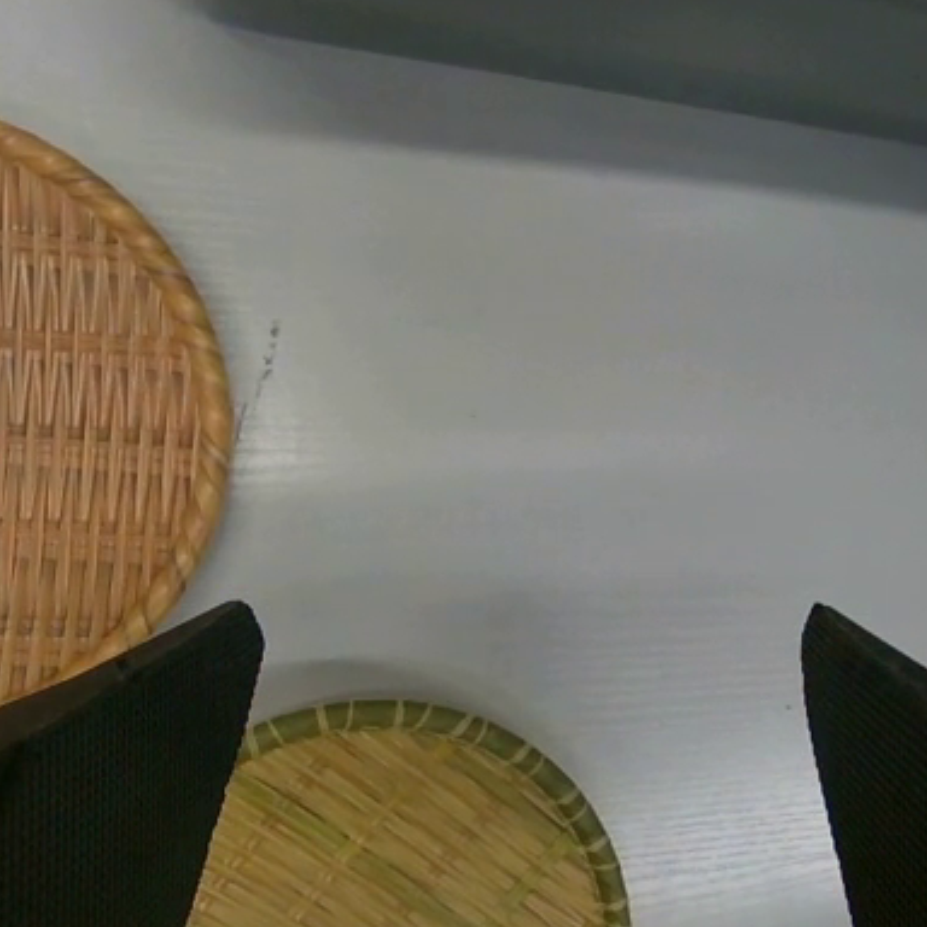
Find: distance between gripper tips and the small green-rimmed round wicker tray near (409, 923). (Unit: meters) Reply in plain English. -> 0.20 m in a straight line.
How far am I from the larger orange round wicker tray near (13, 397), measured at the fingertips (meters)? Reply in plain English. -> Roughly 0.20 m.
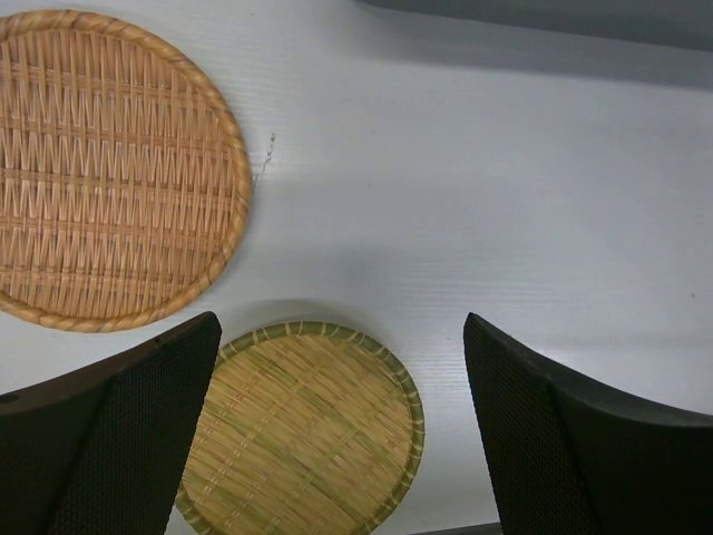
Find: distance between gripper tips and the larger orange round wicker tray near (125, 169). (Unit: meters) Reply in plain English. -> 0.19 m in a straight line.
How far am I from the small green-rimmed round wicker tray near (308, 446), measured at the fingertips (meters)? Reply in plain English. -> Roughly 0.20 m.
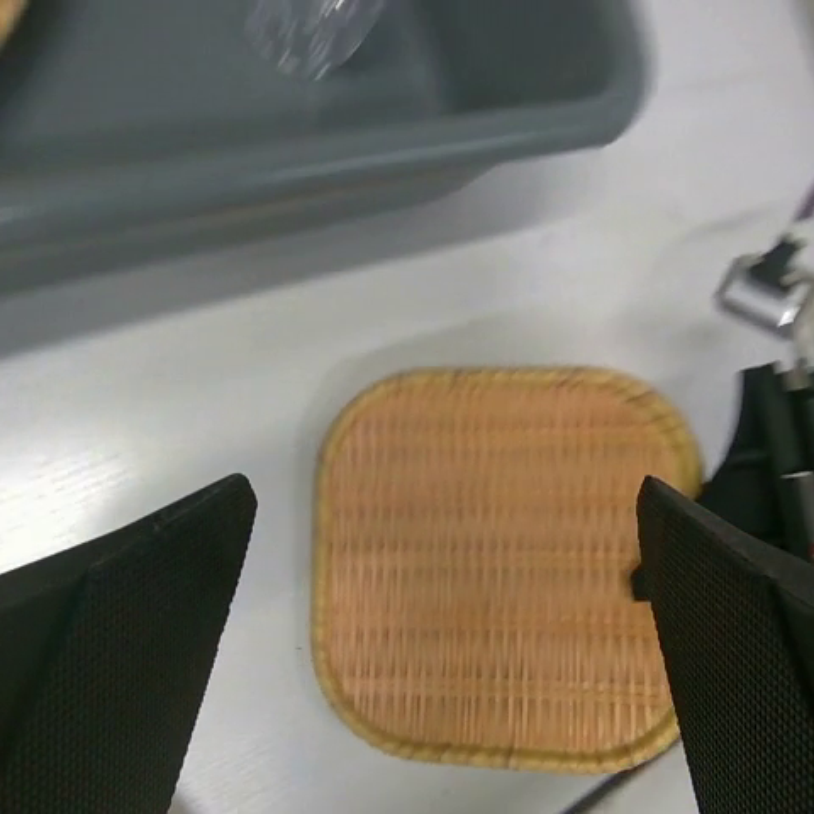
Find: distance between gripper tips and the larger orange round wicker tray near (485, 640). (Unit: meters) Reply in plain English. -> 0.21 m in a straight line.
